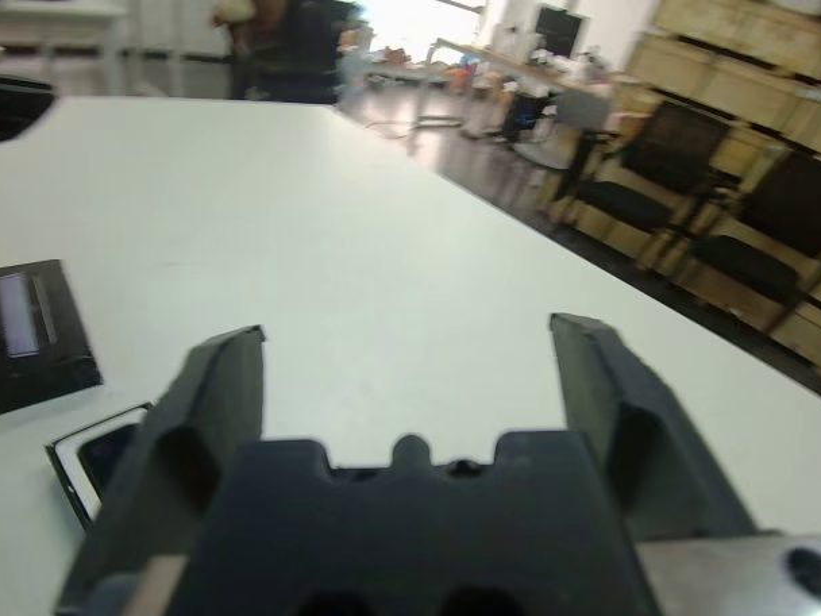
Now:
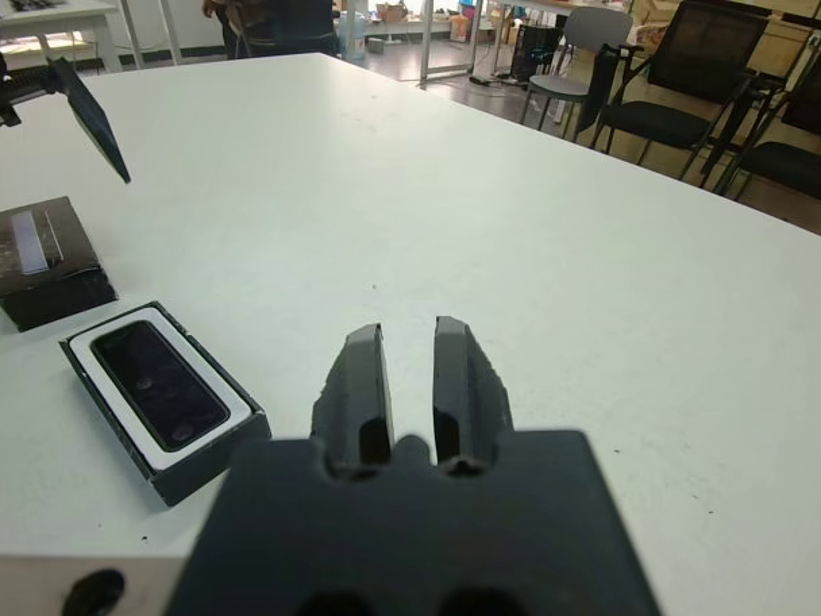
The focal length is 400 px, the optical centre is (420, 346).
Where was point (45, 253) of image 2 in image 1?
[33, 331]
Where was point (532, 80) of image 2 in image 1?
[517, 147]
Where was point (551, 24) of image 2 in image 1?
[540, 95]
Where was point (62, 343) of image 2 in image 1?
[48, 448]
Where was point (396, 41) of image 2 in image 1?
[396, 82]
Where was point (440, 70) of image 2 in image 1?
[434, 119]
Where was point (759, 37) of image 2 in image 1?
[722, 139]
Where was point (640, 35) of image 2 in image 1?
[620, 122]
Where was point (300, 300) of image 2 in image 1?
[288, 400]
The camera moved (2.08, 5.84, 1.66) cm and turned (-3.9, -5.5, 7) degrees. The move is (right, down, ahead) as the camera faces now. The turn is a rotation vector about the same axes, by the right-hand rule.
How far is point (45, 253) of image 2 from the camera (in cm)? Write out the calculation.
Same point in image 1: (33, 331)
Lens distortion: small
Corrected for the turn = (33, 331) rotated by (3.9, 5.5, -7) degrees = (100, 347)
Shift in y = 347 - 253 = 94 px
Pixels from centre = 347 - 346 = 1 px
Depth = (focal length · move down - pixels from centre · move ahead) / shift = (400 · 5.84 - 1 · 1.66) / 94 = (2336 - 1.66) / 94 = 2334.34 / 94 = 24.8 cm
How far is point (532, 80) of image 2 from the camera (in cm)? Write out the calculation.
Same point in image 1: (517, 147)
Lens distortion: small
Corrected for the turn = (517, 147) rotated by (3.9, 5.5, -7) degrees = (535, 92)
Shift in y = 92 - 80 = 12 px
Pixels from centre = 92 - 346 = -254 px
Depth = (focal length · move down - pixels from centre · move ahead) / shift = (400 · 5.84 - (-254) · 1.66) / 12 = (2336 - (-421.64)) / 12 = 2757.64 / 12 = 229.8 cm
